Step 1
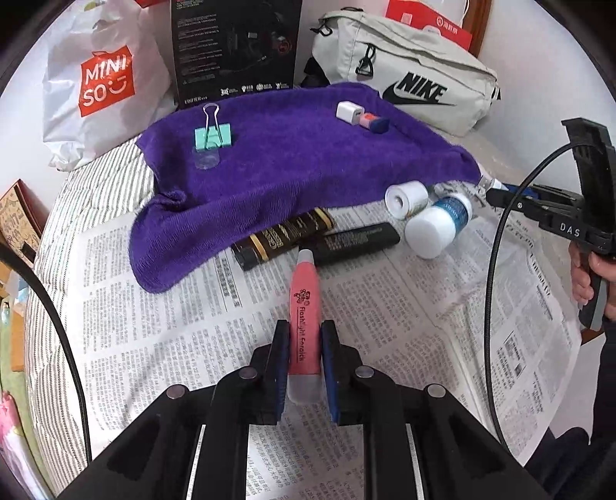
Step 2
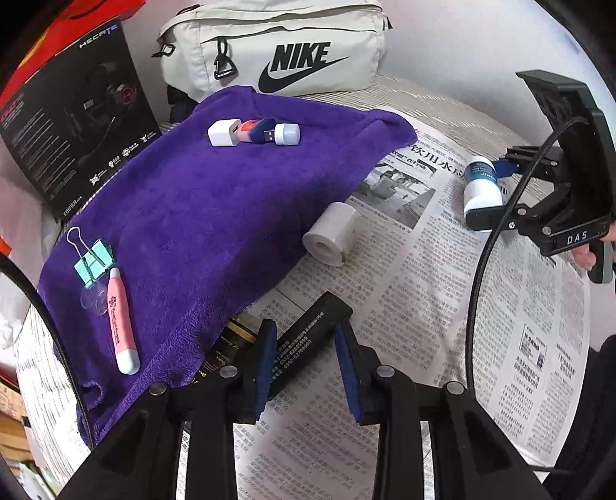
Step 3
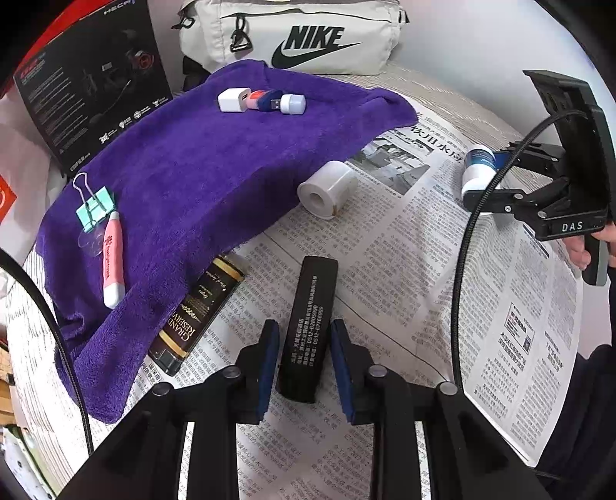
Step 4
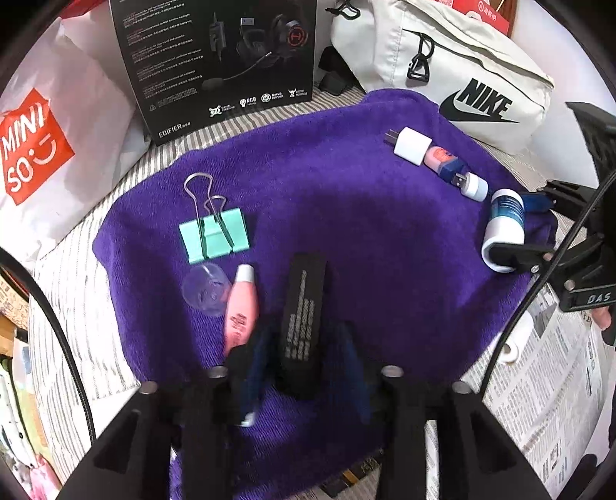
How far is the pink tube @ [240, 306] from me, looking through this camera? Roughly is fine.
5 in

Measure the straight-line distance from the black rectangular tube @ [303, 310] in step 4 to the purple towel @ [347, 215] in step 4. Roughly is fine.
3 in

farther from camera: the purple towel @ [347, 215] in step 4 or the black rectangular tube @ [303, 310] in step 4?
the purple towel

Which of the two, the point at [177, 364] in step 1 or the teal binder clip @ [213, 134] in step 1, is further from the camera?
the teal binder clip @ [213, 134] in step 1

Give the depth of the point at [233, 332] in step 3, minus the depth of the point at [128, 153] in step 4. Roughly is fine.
-2 in

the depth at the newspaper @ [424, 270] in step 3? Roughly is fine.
5 in

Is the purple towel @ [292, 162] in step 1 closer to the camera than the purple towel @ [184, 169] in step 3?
no

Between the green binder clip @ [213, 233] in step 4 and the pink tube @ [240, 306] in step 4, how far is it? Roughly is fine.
2 in

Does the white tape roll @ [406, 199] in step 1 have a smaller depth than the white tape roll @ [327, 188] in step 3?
no

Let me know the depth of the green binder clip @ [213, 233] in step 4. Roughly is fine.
5 in

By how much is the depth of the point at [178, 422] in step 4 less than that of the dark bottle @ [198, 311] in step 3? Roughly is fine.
2 in

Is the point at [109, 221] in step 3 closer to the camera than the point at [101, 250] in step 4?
no

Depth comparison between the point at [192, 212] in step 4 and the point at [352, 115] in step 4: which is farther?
the point at [352, 115] in step 4

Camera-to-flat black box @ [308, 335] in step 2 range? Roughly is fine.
5 in

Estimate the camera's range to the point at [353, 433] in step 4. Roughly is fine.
4 in

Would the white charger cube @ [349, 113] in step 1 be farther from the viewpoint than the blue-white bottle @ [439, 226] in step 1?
yes

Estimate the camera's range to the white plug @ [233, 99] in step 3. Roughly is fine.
8 in

